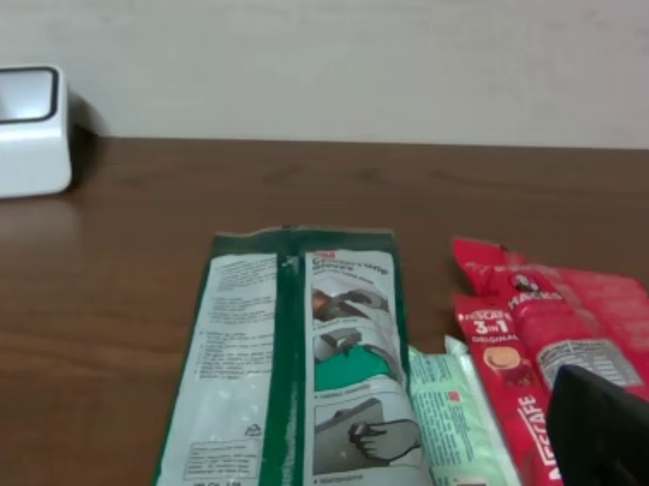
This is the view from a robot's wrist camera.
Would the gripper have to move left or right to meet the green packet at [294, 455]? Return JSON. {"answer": "right"}
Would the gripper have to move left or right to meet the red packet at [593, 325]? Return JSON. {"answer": "right"}
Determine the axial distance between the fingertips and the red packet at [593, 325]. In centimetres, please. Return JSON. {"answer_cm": 19.0}
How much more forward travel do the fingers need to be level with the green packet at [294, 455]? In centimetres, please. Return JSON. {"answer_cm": 11.4}
